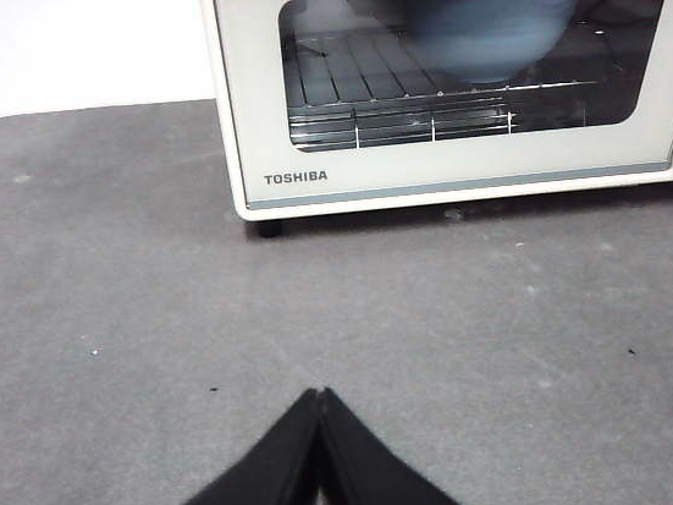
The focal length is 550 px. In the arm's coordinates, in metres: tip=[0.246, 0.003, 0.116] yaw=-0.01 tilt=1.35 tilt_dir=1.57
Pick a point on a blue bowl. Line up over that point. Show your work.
Blue bowl: at (485, 36)
Where the gripper would land: below the picture
Error right in the picture ≈ 0.099 m
Error up in the picture ≈ 0.269 m
Picture right, in the arm's axes = (cos(yaw), sin(yaw)) = (cos(-0.01), sin(-0.01)) = (1.000, -0.010)
Picture up, in the arm's axes = (-sin(yaw), cos(yaw)) = (0.010, 1.000)
Move = error right · picture right + error up · picture up = 0.099 · (1.000, -0.010) + 0.269 · (0.010, 1.000) = (0.102, 0.268) m
Target = tip + move = (0.246, 0.003) + (0.102, 0.268) = (0.348, 0.271) m
Length of the move = √(0.102² + 0.268²) = 0.287 m
Lined up before the move (within 0.02 m)? 0.287 ≥ 0.02, so no
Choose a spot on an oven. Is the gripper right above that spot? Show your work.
Oven: at (456, 99)
Where the gripper would land: below the picture
Error right in the picture ≈ 0.085 m
Error up in the picture ≈ 0.271 m
Picture right, in the arm's axes = (cos(yaw), sin(yaw)) = (cos(-0.01), sin(-0.01)) = (1.000, -0.010)
Picture up, in the arm's axes = (-sin(yaw), cos(yaw)) = (0.010, 1.000)
Move = error right · picture right + error up · picture up = 0.085 · (1.000, -0.010) + 0.271 · (0.010, 1.000) = (0.088, 0.270) m
Target = tip + move = (0.246, 0.003) + (0.088, 0.270) = (0.334, 0.273) m
Length of the move = √(0.088² + 0.270²) = 0.284 m
Lined up (within 0.02 m)? 0.284 ≥ 0.02, so no
